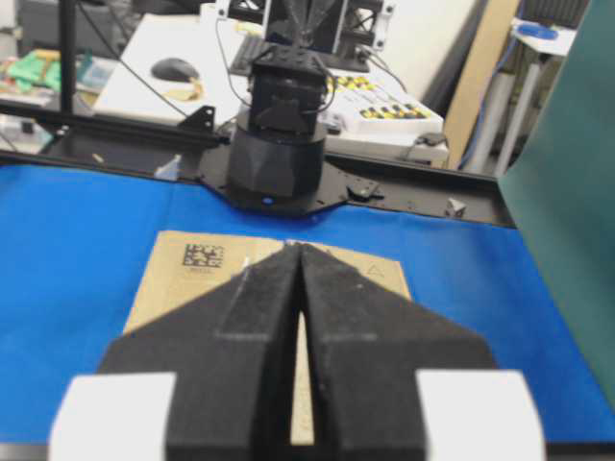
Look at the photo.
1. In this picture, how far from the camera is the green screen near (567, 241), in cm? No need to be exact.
roughly 74 centimetres
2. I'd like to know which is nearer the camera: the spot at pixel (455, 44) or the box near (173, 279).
the box near (173, 279)
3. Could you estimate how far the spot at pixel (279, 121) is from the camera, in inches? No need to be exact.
roughly 31 inches
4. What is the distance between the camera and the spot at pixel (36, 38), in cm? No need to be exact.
roughly 339 centimetres
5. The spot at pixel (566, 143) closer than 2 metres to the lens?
yes
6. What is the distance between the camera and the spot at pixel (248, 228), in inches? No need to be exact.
roughly 30 inches
